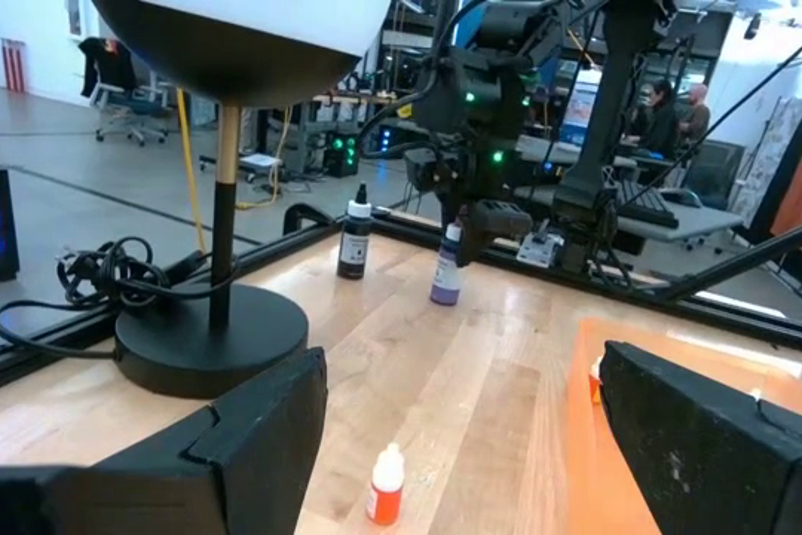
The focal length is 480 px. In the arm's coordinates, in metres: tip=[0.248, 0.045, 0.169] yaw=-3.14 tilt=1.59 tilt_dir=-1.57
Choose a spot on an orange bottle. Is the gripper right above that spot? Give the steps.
Orange bottle: pixel (383, 504)
Going straight down, the gripper lands: below the picture
Error right in the picture ≈ 0.002 m
Error up in the picture ≈ 0.119 m
Picture right, in the arm's axes = (cos(yaw), sin(yaw)) = (cos(-3.14), sin(-3.14)) = (-1.000, -0.002)
Picture up, in the arm's axes = (-sin(yaw), cos(yaw)) = (0.002, -1.000)
Move = error right × picture right + error up × picture up = 0.002 × (-1.000, -0.002) + 0.119 × (0.002, -1.000) = (-0.002, -0.119) m
New position = tip + move = (0.248, 0.045) + (-0.002, -0.119) = (0.246, -0.074) m
Length of the move = √((-0.002)² + (-0.119)²) = 0.119 m
Lined up (within 0.02 m)? 0.119 ≥ 0.02, so no
